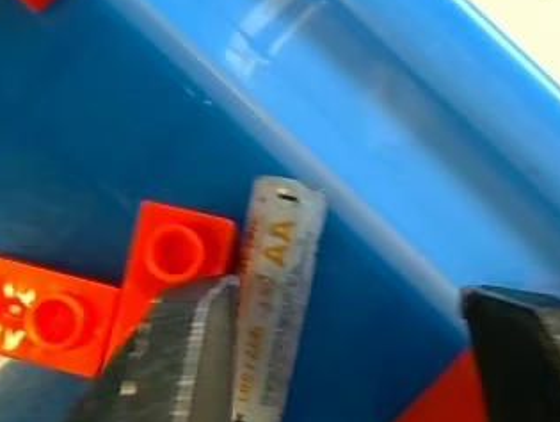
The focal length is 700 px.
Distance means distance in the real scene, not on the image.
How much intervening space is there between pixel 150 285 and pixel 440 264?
0.053 metres

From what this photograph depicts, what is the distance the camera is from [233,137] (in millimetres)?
137

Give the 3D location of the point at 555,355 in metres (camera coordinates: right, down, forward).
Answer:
(0.030, 0.016, 0.075)

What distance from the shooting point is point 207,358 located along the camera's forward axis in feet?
0.268

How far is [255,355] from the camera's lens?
122 millimetres

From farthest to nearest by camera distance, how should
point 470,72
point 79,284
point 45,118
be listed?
point 45,118
point 79,284
point 470,72

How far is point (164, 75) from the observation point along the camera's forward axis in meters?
0.140

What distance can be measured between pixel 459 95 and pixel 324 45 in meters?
0.060

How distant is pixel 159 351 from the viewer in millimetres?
78

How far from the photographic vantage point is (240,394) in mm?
121

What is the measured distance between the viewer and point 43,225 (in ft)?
0.451

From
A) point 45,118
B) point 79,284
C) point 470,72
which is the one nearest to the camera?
point 470,72

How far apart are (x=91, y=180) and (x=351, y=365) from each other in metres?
0.061

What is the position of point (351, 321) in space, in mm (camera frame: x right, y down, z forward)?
(13, 21, 130)

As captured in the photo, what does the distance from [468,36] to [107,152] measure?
7.9cm

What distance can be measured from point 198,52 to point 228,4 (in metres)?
0.011

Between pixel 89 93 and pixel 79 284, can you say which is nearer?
pixel 79 284

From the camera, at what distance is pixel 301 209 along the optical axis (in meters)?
0.125

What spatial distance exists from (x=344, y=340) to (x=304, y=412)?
0.049 ft

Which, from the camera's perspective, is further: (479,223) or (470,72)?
(479,223)

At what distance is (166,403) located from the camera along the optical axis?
68 mm

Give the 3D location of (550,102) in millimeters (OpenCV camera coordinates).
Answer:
(31, -12, 81)
